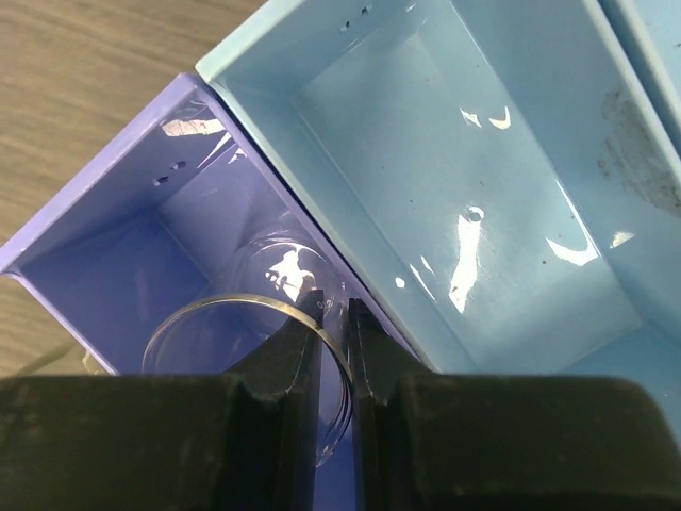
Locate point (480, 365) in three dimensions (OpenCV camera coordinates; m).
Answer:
(0.062, 0.049, 0.185)

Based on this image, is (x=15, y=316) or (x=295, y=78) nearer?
(x=295, y=78)

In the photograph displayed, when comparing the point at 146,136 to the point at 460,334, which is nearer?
the point at 146,136

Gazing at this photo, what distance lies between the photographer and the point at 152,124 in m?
0.091

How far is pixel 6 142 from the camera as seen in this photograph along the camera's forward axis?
0.170m

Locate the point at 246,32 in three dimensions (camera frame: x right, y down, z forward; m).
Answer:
(-0.020, -0.047, 0.087)

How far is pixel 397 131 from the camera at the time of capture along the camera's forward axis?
0.159 m

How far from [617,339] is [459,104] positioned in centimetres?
11.5

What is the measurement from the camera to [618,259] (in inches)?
6.26

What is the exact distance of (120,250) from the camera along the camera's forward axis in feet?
0.468

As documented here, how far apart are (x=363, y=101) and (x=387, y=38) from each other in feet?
0.075

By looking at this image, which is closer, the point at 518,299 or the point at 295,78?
the point at 295,78

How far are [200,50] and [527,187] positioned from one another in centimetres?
13.6

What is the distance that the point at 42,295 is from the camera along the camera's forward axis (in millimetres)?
113

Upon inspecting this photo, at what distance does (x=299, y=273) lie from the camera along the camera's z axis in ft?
0.562

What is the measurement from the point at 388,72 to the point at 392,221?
5.6 centimetres

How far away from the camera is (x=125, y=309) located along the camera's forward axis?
133 millimetres
